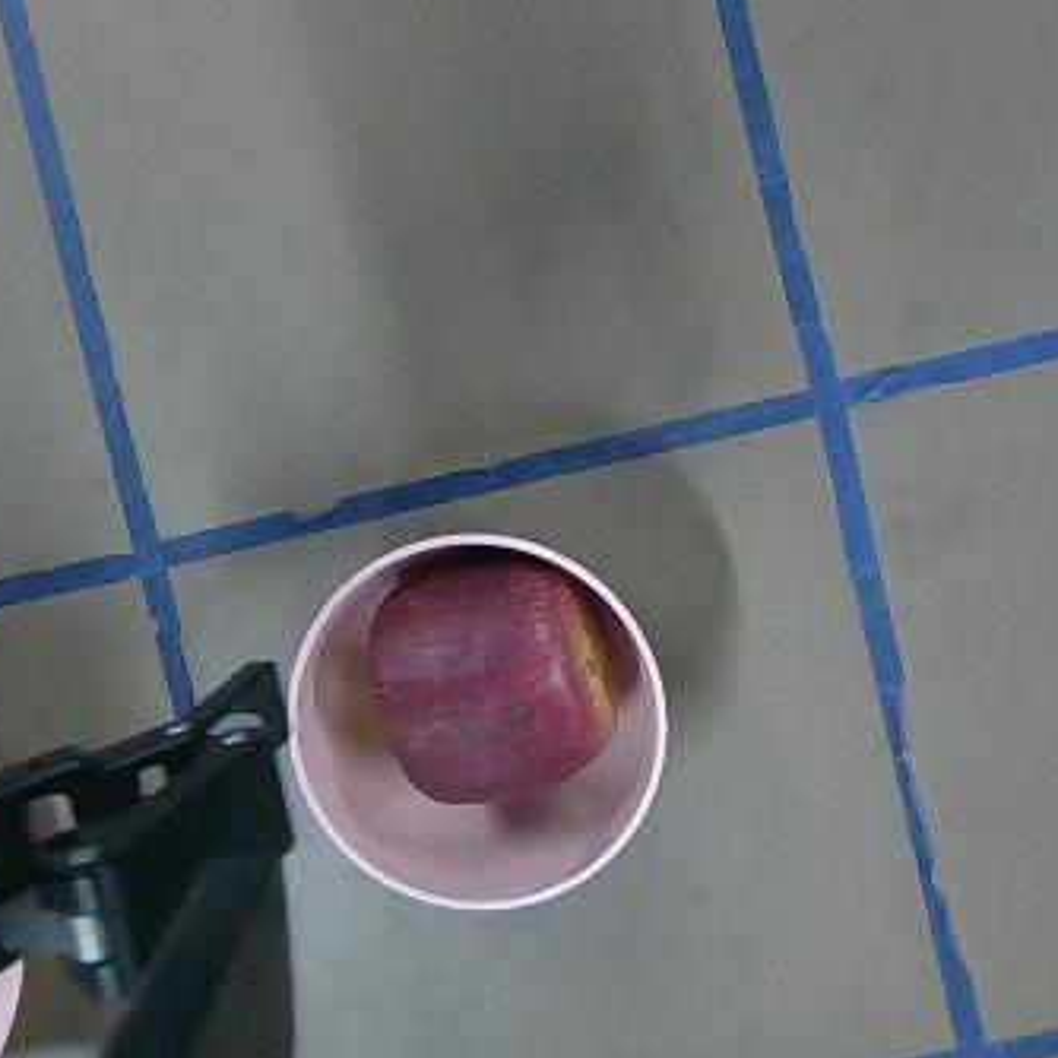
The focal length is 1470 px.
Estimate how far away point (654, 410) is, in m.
0.503
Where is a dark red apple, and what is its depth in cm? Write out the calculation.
Location: (489, 644)
Edges: (454, 557), (528, 793)
Apparent size = √((528 - 454)² + (793 - 557)²) = 247 px
True size ≈ 7.5 cm
Depth = focal length × true size / apparent size = 1470 × 7.5 / 247 = 44.6 cm
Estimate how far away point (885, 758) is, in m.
0.507
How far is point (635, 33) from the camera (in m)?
0.494
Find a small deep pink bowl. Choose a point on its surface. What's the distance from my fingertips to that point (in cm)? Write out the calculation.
Where the fingertips would meet: at (727, 886), depth ≈ 16.0 cm
Small deep pink bowl: at (502, 856), depth ≈ 47.8 cm
Forward = object depth - fingertip depth = 47.8 - 16.0 = 31.8 cm
Right of the fingertips ≈ -4.9 cm
Down from the fingertips ≈ 10.5 cm
Straight-line distance = √(forward² + right² + down²) = √(31.8² + (-4.9)² + 10.5²) = 33.8 cm
